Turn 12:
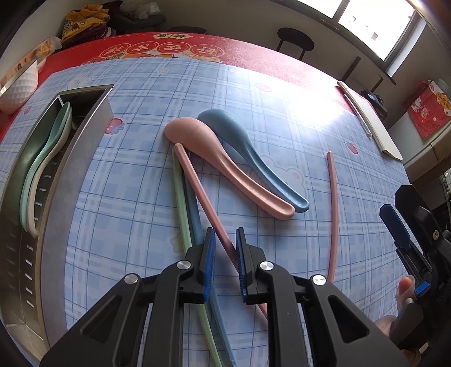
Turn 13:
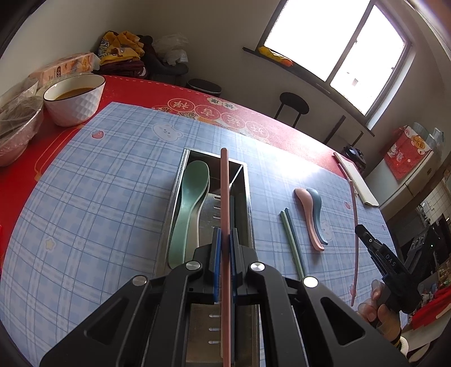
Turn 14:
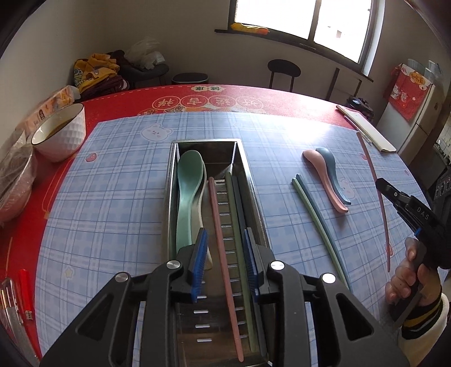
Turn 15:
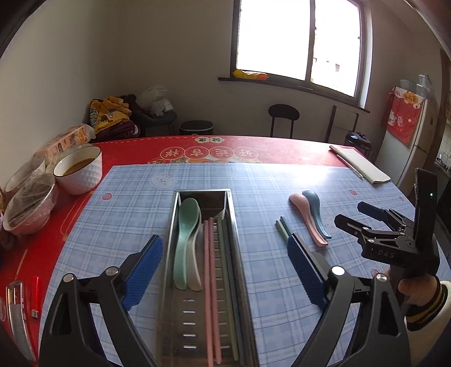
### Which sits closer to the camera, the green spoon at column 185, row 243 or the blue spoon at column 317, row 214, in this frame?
The green spoon, by the look of it.

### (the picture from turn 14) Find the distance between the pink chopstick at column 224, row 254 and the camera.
About 17.3 centimetres.

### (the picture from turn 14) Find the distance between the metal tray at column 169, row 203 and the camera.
Close to 16.4 centimetres.

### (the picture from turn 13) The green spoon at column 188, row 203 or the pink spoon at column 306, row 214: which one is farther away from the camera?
The pink spoon lies farther out.

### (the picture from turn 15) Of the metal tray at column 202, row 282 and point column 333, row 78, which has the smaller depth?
Going with the metal tray at column 202, row 282.

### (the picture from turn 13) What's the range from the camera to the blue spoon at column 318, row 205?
Its depth is about 31.2 centimetres.

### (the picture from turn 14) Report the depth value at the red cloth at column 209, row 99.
40.7 centimetres from the camera.

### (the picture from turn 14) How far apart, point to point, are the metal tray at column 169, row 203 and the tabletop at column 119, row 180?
roughly 12.1 centimetres

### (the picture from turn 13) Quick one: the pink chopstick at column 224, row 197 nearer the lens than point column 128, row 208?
Yep

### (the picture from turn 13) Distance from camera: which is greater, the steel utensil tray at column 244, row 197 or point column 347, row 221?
Point column 347, row 221 is the more distant one.

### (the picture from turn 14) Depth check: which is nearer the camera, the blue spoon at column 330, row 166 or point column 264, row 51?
That's the blue spoon at column 330, row 166.

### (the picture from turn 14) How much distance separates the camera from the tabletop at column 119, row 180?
22.4 centimetres.

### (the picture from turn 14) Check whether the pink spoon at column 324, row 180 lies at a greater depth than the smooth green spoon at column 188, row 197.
Yep

